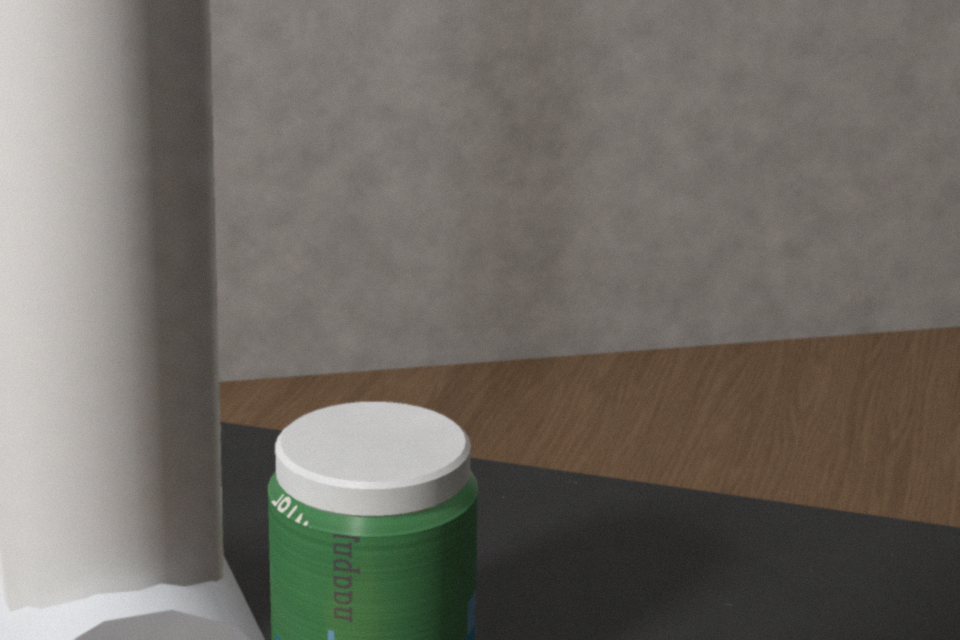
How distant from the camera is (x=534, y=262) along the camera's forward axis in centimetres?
338.5

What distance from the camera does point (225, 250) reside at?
3254mm

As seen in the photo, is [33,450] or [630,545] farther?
[630,545]

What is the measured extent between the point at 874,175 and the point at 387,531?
9.273 feet

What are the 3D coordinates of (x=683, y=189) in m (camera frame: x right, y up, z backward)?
(0.342, 0.219, -3.397)

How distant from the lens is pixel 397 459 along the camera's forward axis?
0.766 meters

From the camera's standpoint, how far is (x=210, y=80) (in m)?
0.494

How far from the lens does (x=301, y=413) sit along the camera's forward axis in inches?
127.10

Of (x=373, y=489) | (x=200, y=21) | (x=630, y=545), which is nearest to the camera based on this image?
(x=200, y=21)

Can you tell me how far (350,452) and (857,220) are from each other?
2820mm

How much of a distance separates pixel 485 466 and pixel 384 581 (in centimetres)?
26.0

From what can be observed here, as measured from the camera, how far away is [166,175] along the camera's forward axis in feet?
1.571

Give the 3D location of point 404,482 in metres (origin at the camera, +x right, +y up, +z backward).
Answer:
(-0.028, -0.060, -0.751)

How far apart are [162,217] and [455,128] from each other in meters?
2.798

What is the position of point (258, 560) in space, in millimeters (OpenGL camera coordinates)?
(-101, -110, -922)

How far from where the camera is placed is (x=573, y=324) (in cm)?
344.5

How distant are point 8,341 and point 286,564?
11.69 inches

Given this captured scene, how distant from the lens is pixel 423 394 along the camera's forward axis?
3.305 meters

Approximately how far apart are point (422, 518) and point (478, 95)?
8.306 ft

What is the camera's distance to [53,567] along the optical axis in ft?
1.675

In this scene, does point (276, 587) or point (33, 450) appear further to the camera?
point (276, 587)

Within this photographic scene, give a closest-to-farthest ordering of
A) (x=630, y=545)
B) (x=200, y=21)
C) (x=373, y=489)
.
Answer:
1. (x=200, y=21)
2. (x=373, y=489)
3. (x=630, y=545)

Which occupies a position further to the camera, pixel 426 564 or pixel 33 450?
pixel 426 564
